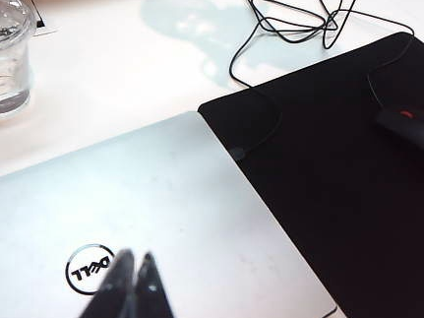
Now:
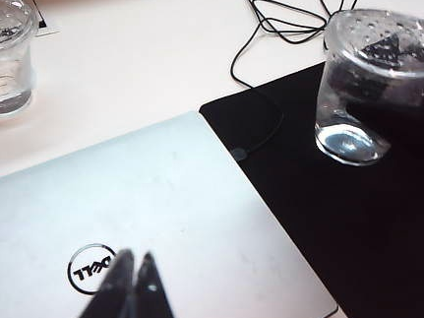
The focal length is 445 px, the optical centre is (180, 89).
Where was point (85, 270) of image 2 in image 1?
[83, 270]
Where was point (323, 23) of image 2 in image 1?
[322, 22]
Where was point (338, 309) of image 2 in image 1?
[337, 309]
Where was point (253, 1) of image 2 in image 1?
[252, 0]
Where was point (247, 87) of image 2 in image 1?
[246, 86]
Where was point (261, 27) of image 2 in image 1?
[259, 26]
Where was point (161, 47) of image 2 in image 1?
[160, 47]
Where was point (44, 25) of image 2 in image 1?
[42, 24]
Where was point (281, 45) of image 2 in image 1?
[280, 45]
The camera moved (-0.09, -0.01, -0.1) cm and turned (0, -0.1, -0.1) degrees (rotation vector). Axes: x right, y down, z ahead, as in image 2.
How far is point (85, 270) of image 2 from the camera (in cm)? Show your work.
In image 1: (83, 270)
Lens distortion: small
With the camera's turn undone = (83, 270) rotated by (0, 0.1, 0.1) degrees = (83, 270)
Shift in x = 83 - 85 = -2 px, too small to triangulate
Depth by eye ≈ 35.8 cm
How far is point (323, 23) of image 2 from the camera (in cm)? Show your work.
In image 1: (322, 22)
Lens distortion: small
With the camera's turn undone = (322, 22) rotated by (0, 0.1, 0.1) degrees = (323, 22)
Shift in y = 22 - 23 = -1 px, too small to triangulate
Depth by eye ≈ 65.9 cm
